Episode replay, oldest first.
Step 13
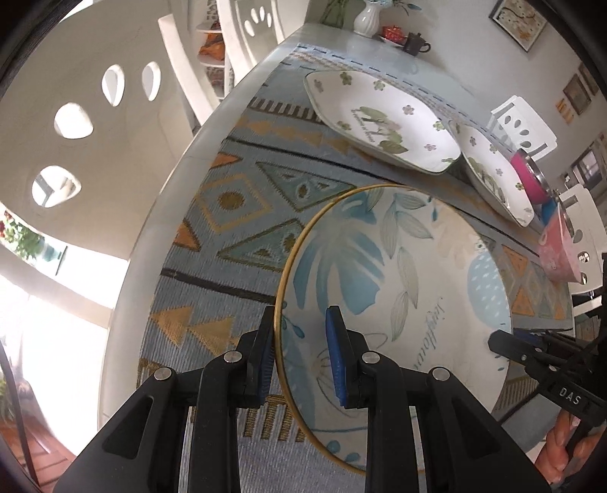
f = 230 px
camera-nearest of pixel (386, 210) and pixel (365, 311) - Pixel (365, 311).
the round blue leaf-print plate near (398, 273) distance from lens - 6 inches.
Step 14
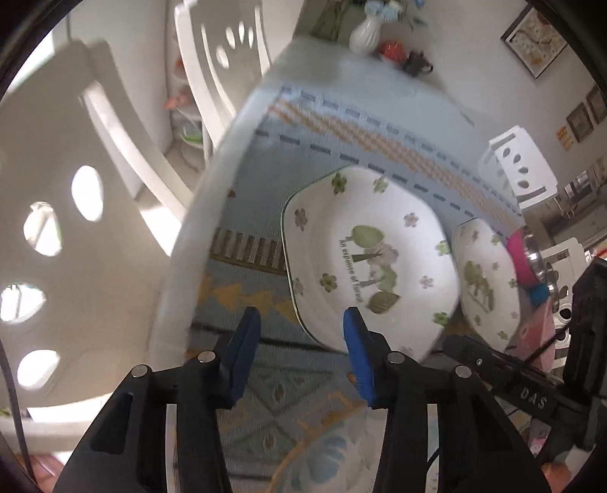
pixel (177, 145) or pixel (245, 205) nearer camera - Pixel (245, 205).
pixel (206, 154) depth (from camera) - 37 inches.
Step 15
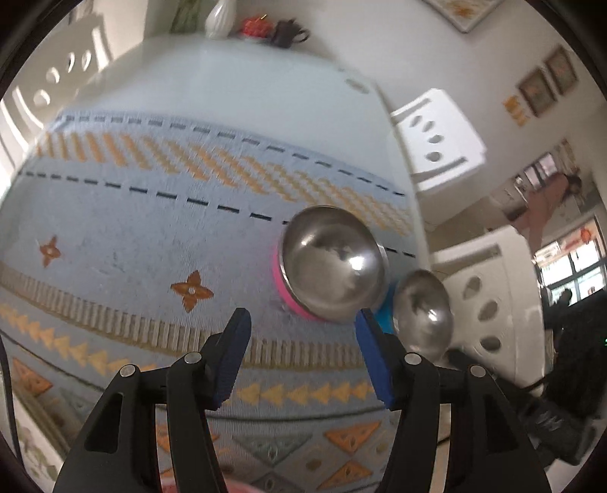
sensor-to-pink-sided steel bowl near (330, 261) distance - 10 inches.
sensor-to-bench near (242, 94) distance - 14 inches.
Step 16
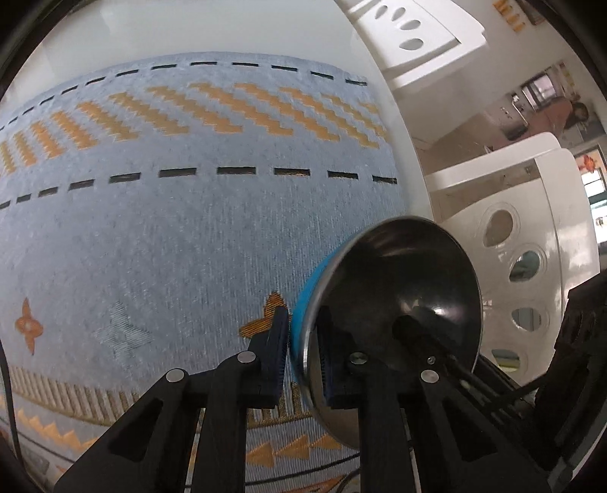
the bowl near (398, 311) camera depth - 6 inches.
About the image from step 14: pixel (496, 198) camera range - 16 inches.
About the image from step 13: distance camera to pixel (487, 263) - 6 inches.
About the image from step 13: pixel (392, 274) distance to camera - 6 inches.
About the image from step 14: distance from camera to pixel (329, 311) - 7 inches.
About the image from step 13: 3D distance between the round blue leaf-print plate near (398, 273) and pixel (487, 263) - 4 inches.
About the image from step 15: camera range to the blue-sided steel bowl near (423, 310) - 11 inches.
